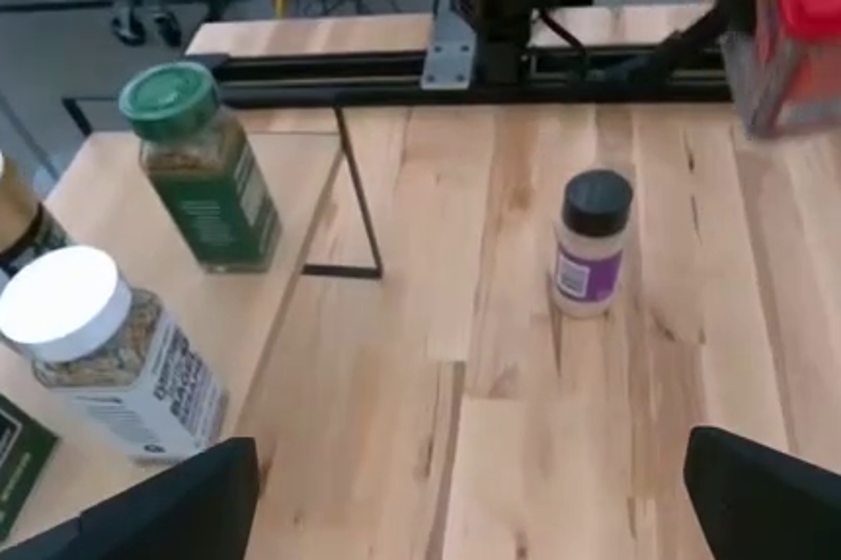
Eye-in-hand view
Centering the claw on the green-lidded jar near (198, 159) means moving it 4 inches to the left and 2 inches up.
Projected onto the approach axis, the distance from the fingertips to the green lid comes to 8 inches.
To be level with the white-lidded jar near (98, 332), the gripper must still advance 5 inches.
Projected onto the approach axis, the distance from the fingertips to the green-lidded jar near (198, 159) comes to 9 inches.
